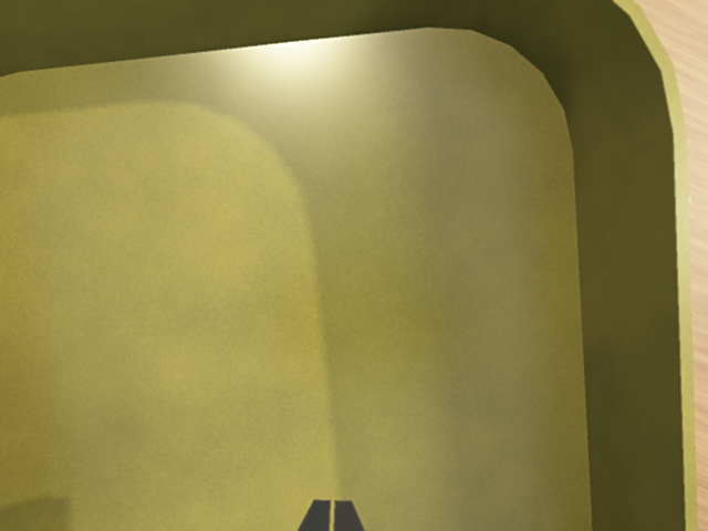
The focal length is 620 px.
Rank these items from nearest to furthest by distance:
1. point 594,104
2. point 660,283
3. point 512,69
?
point 660,283, point 594,104, point 512,69

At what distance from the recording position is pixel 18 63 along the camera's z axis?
0.154 m

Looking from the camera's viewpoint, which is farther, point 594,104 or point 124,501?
point 124,501

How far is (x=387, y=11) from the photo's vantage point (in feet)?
0.460

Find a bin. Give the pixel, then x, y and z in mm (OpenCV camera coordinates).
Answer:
(343, 267), at (-3, 0, 167)

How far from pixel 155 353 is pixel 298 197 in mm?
59

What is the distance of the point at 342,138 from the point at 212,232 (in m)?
0.043

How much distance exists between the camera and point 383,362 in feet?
0.559

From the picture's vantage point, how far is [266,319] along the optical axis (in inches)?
6.69

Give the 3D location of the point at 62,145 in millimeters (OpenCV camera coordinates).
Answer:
(-78, -32, 166)

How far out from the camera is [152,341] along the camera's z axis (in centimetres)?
17.2

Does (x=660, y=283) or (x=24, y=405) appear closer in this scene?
(x=660, y=283)

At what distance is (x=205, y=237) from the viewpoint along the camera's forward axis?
0.167m

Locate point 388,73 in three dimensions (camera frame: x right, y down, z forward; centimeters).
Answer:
(0.9, -5.0, 16.0)

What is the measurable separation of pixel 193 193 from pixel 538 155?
9.2 cm

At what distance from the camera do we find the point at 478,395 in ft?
0.560

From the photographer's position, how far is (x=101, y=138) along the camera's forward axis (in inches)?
6.49

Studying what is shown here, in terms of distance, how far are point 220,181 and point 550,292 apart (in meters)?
0.093
